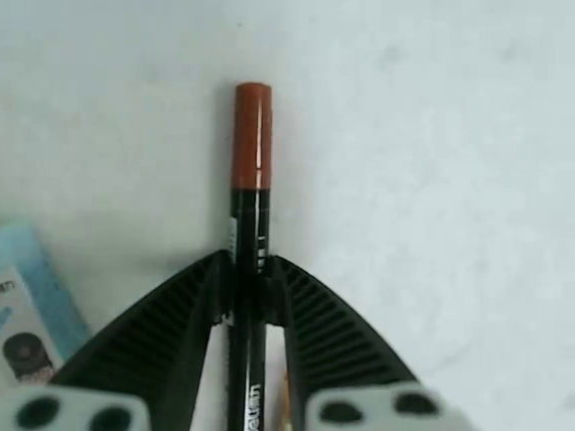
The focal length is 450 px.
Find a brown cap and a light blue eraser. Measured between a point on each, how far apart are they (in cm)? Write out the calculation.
Brown cap: pixel (253, 136), depth ≈ 12.5 cm
Light blue eraser: pixel (14, 303), depth ≈ 11.6 cm
Gap in the image plane ≈ 7.5 cm
Depth gap = 12.5 − 11.6 = 0.9 cm
Straight-line distance = √(gap in the image plane² + depth gap²) = √(7.5² + 0.9²) = 7.6 cm
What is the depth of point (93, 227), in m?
0.127
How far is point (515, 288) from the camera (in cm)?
14.1
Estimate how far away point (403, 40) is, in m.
0.126
